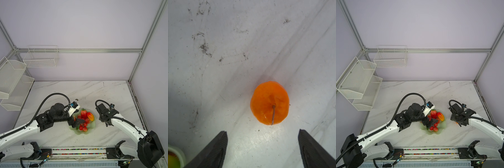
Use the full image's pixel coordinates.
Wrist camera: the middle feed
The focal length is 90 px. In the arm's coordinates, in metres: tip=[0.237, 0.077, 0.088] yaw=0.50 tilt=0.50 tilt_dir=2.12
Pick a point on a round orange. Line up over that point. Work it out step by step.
Round orange: at (269, 102)
Spot straight below the gripper: (261, 120)
Offset right in the image ~ 0.011 m
Offset up in the image ~ 0.025 m
Image right, in the arm's axes = (cos(yaw), sin(yaw)) = (cos(0.50), sin(0.50)) = (0.878, 0.479)
Image up, in the arm's axes = (-sin(yaw), cos(yaw)) = (-0.479, 0.878)
Move = offset right * image right + offset up * image up = 0.011 * (0.878, 0.479) + 0.025 * (-0.479, 0.878) = (-0.002, 0.027) m
Target = tip + move = (0.237, 0.077) + (-0.002, 0.027) = (0.235, 0.104) m
Distance to move = sqrt((-0.002)**2 + 0.027**2) = 0.027 m
Lined up to begin with (within 0.02 m)? 0.027 >= 0.02, so no
